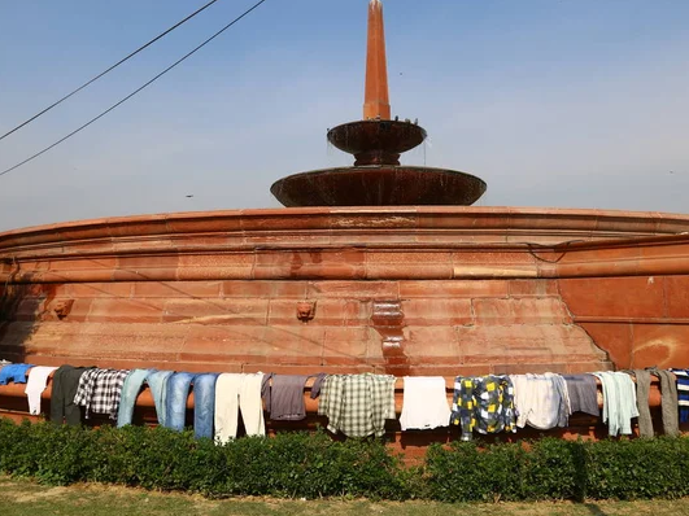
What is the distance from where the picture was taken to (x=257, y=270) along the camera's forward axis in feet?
21.7

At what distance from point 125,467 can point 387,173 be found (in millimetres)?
6601

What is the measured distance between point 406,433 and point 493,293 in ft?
7.14

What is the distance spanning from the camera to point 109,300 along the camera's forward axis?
7094 mm

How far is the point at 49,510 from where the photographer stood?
4536 mm

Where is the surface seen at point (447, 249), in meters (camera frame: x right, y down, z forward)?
(1.23, -0.10, 6.61)

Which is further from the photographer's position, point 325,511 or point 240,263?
point 240,263

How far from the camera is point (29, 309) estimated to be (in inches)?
299

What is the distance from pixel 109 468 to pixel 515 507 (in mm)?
3602

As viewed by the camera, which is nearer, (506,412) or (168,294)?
(506,412)

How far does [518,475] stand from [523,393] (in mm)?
754

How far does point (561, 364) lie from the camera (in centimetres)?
600

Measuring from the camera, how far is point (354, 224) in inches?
260

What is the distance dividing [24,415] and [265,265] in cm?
308

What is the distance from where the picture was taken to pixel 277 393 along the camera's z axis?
516 cm

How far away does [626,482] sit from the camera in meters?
4.67

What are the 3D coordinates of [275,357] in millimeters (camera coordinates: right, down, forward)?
(-741, 1071, 5959)

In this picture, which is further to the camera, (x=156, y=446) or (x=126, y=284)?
(x=126, y=284)

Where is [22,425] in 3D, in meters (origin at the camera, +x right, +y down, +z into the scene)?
(-3.19, 1.67, 5.53)

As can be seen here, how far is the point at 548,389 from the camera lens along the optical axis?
5112mm

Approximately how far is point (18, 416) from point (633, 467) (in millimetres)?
6238
